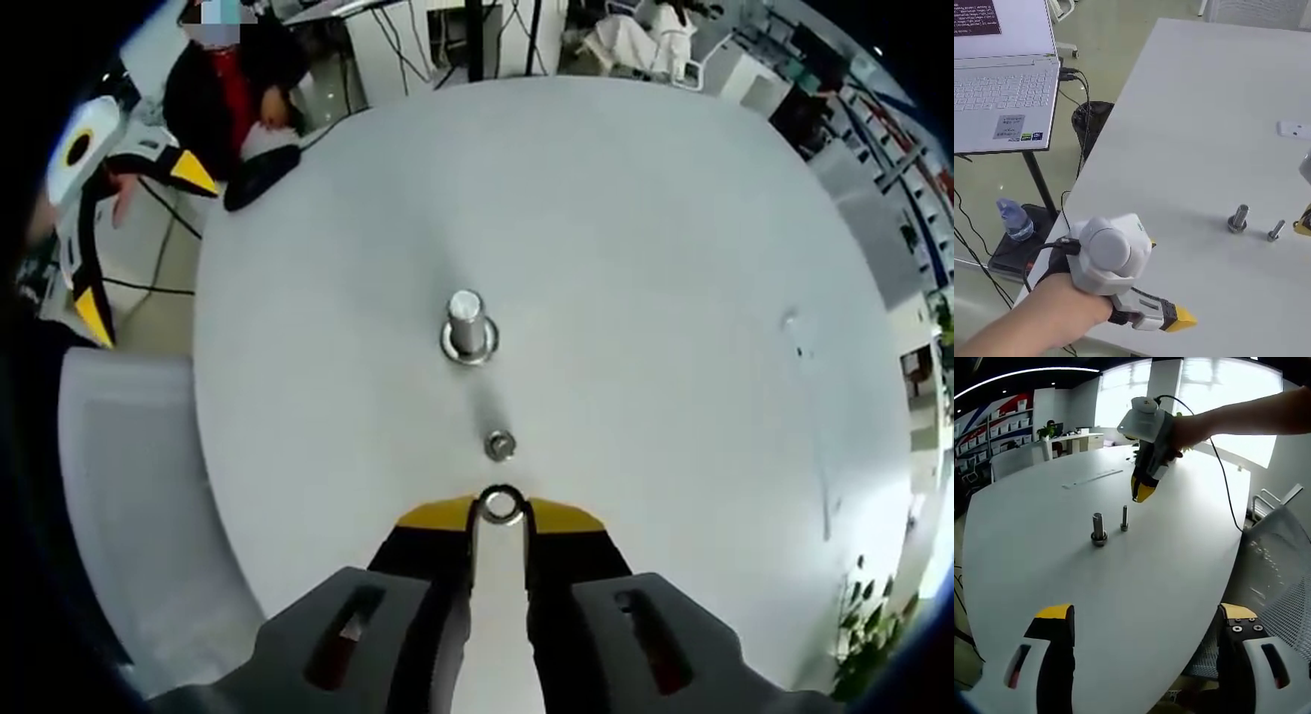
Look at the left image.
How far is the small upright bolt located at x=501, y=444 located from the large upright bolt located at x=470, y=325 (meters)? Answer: approximately 0.079 m
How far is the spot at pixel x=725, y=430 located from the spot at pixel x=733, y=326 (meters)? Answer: approximately 0.095 m
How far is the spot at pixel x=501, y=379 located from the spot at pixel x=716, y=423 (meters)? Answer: approximately 0.176 m
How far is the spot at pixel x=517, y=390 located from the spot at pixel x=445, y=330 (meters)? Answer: approximately 0.060 m
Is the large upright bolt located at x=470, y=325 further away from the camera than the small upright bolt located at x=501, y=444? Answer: no
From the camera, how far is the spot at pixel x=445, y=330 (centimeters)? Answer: approximately 19.6 cm
